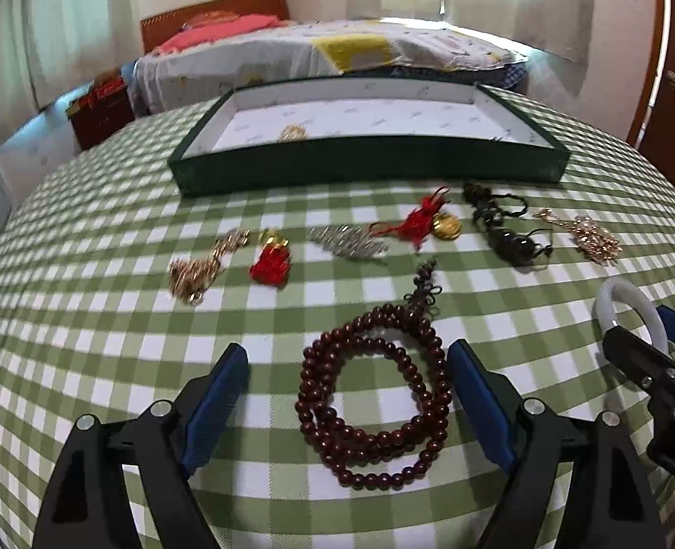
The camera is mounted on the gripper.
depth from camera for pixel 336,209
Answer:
Approx. 18.6 centimetres
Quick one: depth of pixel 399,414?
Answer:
Approx. 10.4 centimetres
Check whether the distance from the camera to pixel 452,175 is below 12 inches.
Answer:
Yes
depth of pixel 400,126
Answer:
Approx. 27.2 centimetres
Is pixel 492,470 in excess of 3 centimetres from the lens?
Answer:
Yes
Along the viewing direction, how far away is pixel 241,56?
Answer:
Approx. 60.4 centimetres
